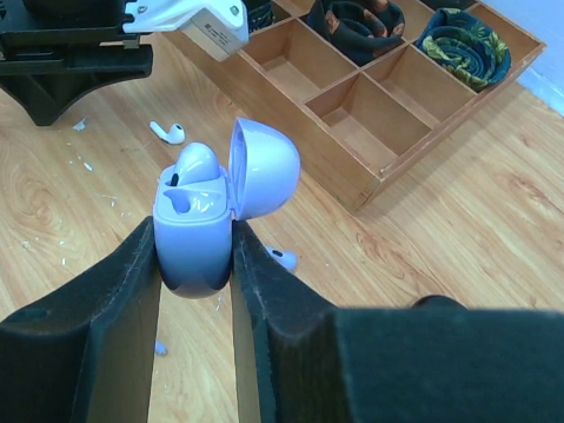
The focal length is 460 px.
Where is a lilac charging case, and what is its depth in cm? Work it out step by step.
Pixel: (194, 215)
Edges: (161, 271), (269, 128)
Span in the image = sqrt((269 - 161)**2 + (271 - 128)**2) = 179 px
Actual span ~ 4.6 cm
Depth = focal length * actual span / span in the image = 460 * 4.6 / 179 = 11.8 cm
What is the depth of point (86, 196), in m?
0.332
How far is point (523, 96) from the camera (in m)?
0.527
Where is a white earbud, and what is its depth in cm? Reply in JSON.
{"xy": [174, 137], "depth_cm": 37.3}
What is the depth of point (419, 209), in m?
0.390
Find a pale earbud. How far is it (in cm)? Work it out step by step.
Pixel: (198, 164)
Edges: (175, 166), (216, 158)
Span in the image = sqrt((216 - 175)**2 + (166 - 158)**2) = 42 px
Actual span ~ 1.2 cm
Depth = focal length * actual span / span in the image = 460 * 1.2 / 42 = 13.1 cm
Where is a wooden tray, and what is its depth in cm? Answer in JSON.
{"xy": [359, 125], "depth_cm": 43.2}
